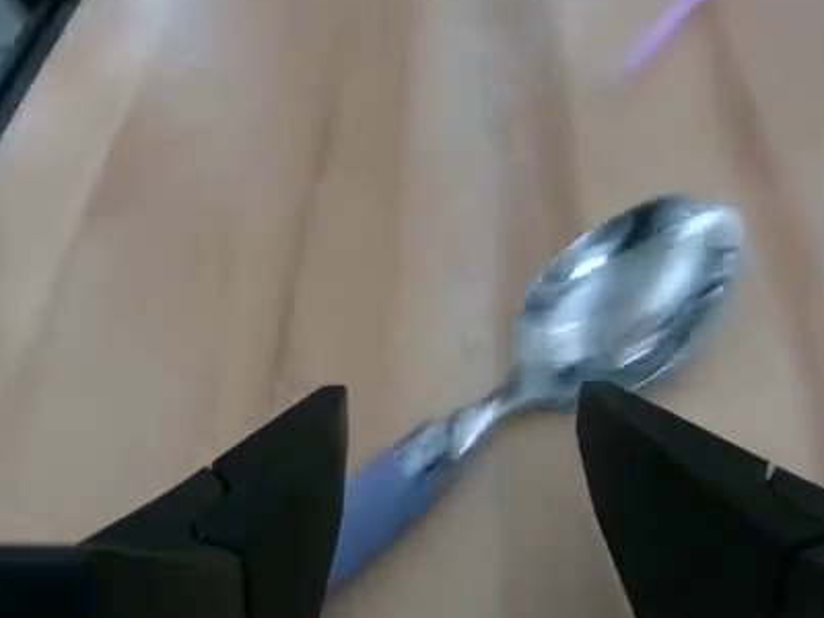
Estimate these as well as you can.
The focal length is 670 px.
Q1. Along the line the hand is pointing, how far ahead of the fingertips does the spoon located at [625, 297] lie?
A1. 3.4 cm.

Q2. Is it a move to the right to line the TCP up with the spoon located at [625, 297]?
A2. Yes.

